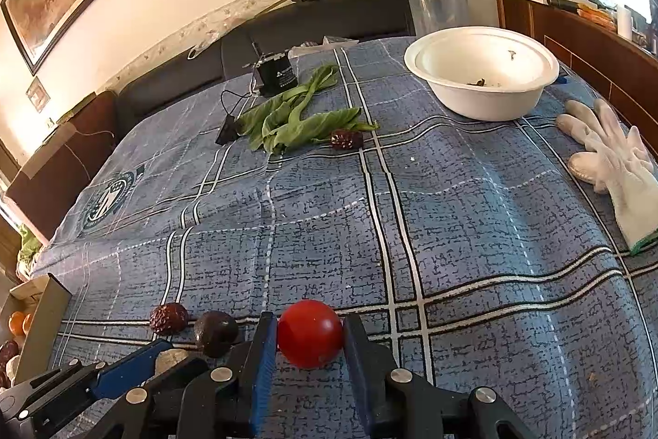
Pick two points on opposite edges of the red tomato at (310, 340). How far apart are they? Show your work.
Real size: about 3.1 cm
Opposite edges: (310, 299), (310, 369)
Apparent size = 369 - 299 = 70 px
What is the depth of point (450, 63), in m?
0.22
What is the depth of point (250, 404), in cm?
6.9
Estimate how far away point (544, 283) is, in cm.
10.7
